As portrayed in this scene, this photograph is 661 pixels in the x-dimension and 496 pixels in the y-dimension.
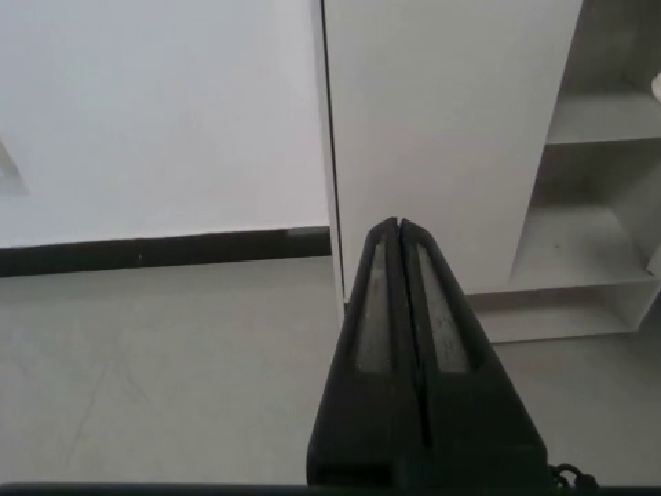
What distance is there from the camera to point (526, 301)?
0.733 metres

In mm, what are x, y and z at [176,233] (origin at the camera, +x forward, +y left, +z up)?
(815, 270, 26)

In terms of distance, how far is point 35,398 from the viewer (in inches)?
27.02

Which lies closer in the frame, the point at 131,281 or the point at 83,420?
the point at 83,420

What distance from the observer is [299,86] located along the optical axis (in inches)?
26.28

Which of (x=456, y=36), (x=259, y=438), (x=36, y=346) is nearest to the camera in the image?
(x=456, y=36)

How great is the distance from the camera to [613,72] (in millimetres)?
662

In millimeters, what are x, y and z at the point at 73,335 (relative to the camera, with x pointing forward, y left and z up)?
(761, 421, -144)

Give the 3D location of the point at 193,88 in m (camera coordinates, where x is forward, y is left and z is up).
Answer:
(0.669, 0.198, 0.232)

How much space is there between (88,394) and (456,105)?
65.0cm

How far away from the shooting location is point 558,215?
721mm

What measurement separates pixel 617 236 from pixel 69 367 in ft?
2.904

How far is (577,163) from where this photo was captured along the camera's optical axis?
0.765 m

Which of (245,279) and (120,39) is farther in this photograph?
(245,279)

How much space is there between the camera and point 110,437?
636mm

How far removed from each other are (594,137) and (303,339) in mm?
503

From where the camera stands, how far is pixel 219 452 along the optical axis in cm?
60.9

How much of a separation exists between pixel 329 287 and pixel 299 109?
0.303 m

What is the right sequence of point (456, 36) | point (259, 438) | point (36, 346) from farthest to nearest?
point (36, 346) → point (259, 438) → point (456, 36)

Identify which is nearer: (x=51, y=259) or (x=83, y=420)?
(x=83, y=420)

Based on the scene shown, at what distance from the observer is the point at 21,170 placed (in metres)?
0.737

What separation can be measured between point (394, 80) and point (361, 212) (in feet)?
0.497

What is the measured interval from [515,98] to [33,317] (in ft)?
2.692
